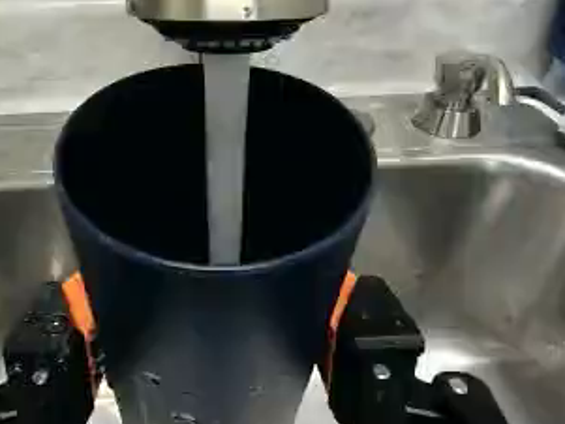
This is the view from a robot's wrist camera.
### From this vantage point, how far off is the sink at (x=564, y=272)? Answer in centimetres.
38.0 cm.

### which is deeper the spot at pixel (x=107, y=336) or the spot at pixel (x=68, y=53)
The spot at pixel (x=68, y=53).

### For this image, is the camera closer to the spot at pixel (x=543, y=346) or not, when compared with the spot at pixel (x=87, y=248)? Write 1 for yes and 0 for no.
0

### Which one is more distant from the lens: the spot at pixel (x=539, y=363) or the spot at pixel (x=278, y=23)?
The spot at pixel (x=539, y=363).

### Depth of the spot at pixel (x=0, y=72) from the viewer? Answer in centimetres.
36.5 cm.

